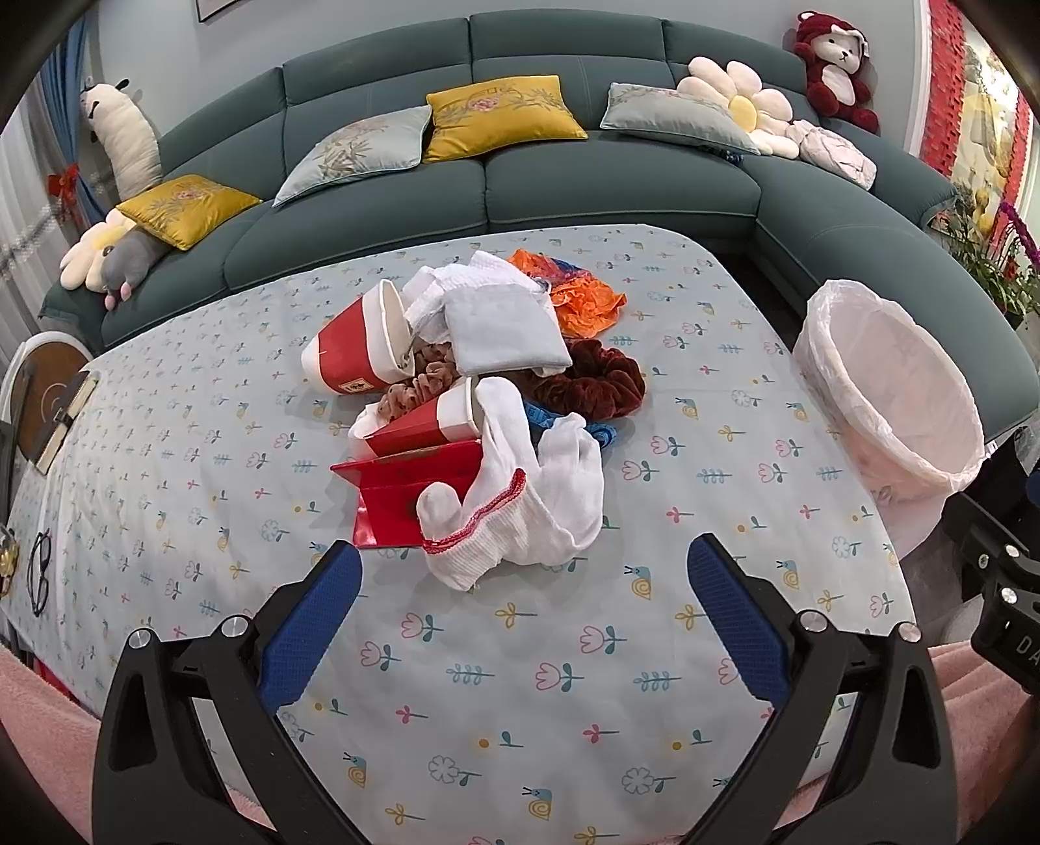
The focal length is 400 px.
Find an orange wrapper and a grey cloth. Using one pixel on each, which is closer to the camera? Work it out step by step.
Orange wrapper: pixel (586, 306), depth ~ 33.6 cm
Grey cloth: pixel (500, 329), depth ~ 25.6 cm
Comparison: 25.6 < 33.6
Answer: grey cloth
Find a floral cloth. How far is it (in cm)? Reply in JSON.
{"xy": [572, 702], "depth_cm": 16.4}
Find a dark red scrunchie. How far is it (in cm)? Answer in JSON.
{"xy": [601, 385], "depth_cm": 25.9}
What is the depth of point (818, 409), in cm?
25.9
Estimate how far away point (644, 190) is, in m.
0.770
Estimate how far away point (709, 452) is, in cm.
25.0
